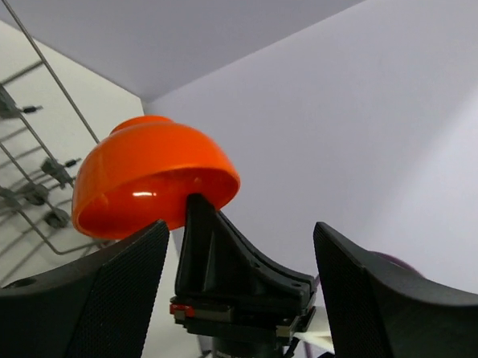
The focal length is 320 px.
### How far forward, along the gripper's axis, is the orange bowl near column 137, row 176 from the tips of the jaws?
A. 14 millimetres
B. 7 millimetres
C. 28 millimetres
C

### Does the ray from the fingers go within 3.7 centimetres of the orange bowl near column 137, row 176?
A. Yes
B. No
B

